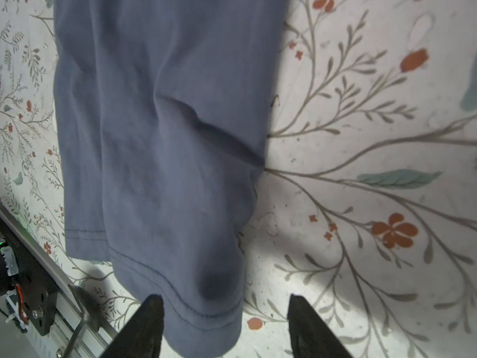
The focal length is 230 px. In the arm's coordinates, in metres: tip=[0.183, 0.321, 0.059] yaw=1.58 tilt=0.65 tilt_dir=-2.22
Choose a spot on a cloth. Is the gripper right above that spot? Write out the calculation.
Cloth: at (167, 48)
Going straight down, the gripper lands at: (266, 267)
Offset right in the image ≈ -0.052 m
Offset up in the image ≈ 0.115 m
Image right, in the arm's axes = (cos(yaw), sin(yaw)) = (cos(1.58), sin(1.58)) = (-0.009, 1.000)
Image up, in the arm's axes = (-sin(yaw), cos(yaw)) = (-1.000, -0.009)
Move = offset right × image right + offset up × image up = -0.052 × (-0.009, 1.000) + 0.115 × (-1.000, -0.009) = (-0.115, -0.053) m
New position = tip + move = (0.183, 0.321) + (-0.115, -0.053) = (0.068, 0.268) m
Distance to move = √((-0.115)² + (-0.053)²) = 0.127 m
Lined up (within 0.02 m)? 0.127 ≥ 0.02, so no
